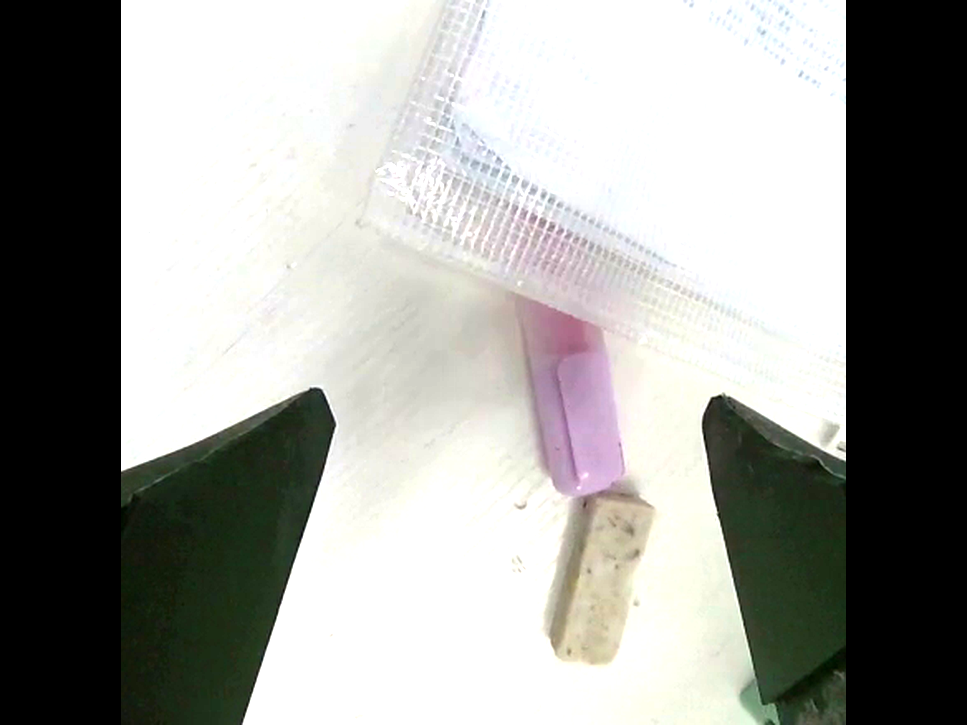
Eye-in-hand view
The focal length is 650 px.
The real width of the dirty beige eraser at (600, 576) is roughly 0.022 meters.
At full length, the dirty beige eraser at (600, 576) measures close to 0.056 meters.
